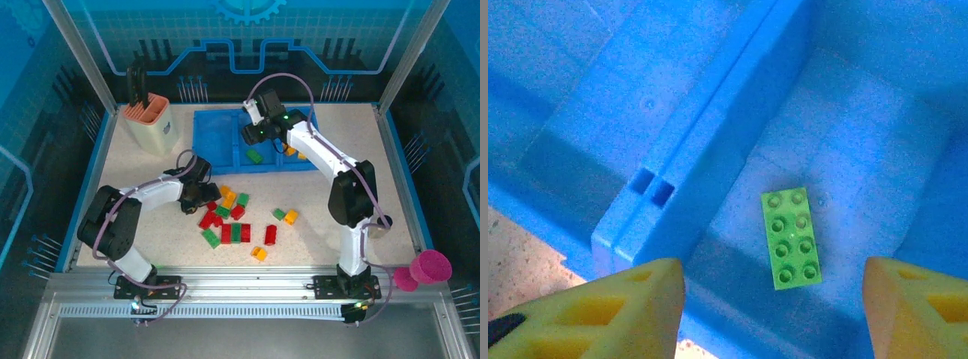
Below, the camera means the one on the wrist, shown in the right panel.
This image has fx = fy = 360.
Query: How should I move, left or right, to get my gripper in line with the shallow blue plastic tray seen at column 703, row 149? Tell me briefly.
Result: Easy: left.
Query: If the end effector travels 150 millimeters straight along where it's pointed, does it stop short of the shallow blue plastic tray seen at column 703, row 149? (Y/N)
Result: N.
